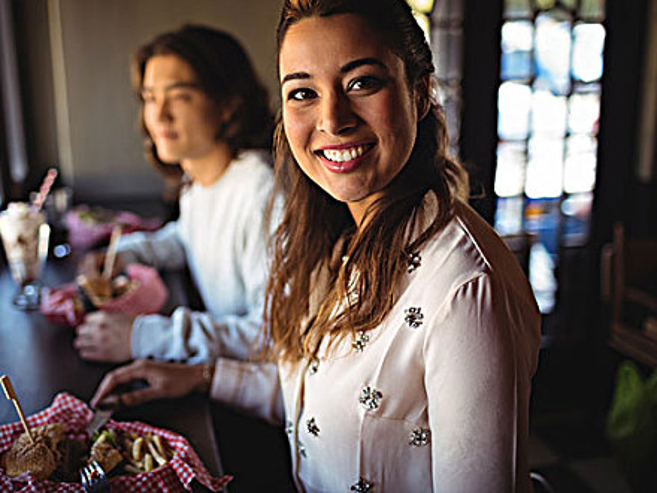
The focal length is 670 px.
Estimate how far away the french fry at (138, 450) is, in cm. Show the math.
Opposite edges: (138, 437), (137, 461)
Real size ≈ 3.6 cm
Size in the image = √((138 - 137)² + (461 - 437)²) = 24 px
Depth = focal length · real size / size in the image = 670 · 3.6 / 24 = 100.5 cm
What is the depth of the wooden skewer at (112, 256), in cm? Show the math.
Opposite edges: (117, 225), (105, 279)
Real size ≈ 15.7 cm
Size in the image = √((117 - 105)² + (279 - 225)²) = 55 px
Depth = focal length · real size / size in the image = 670 · 15.7 / 55 = 191.3 cm
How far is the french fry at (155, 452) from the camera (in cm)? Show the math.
Opposite edges: (148, 439), (165, 464)
Real size ≈ 4.5 cm
Size in the image = √((165 - 148)² + (464 - 439)²) = 30 px
Depth = focal length · real size / size in the image = 670 · 4.5 / 30 = 100.5 cm
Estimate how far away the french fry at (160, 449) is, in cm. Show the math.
Opposite edges: (154, 434), (167, 460)
Real size ≈ 4.4 cm
Size in the image = √((167 - 154)² + (460 - 434)²) = 29 px
Depth = focal length · real size / size in the image = 670 · 4.4 / 29 = 101.7 cm
